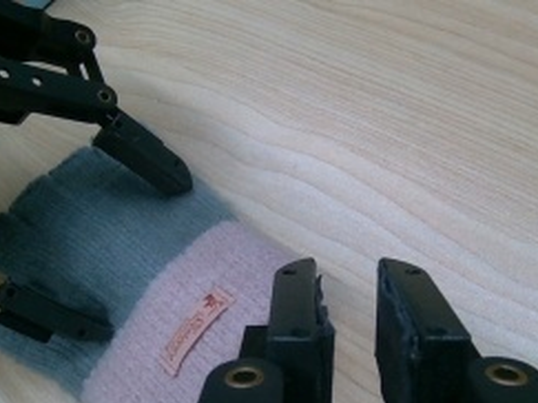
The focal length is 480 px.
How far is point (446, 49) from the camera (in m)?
0.241
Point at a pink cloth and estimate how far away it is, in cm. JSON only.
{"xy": [142, 399], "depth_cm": 15.6}
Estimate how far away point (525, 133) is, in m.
0.213
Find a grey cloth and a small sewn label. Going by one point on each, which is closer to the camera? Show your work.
Grey cloth: pixel (87, 235), depth ≈ 20.5 cm
Small sewn label: pixel (218, 300), depth ≈ 16.2 cm
Compare the depths: 16.2 < 20.5
Closer: small sewn label
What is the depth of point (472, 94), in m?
0.227
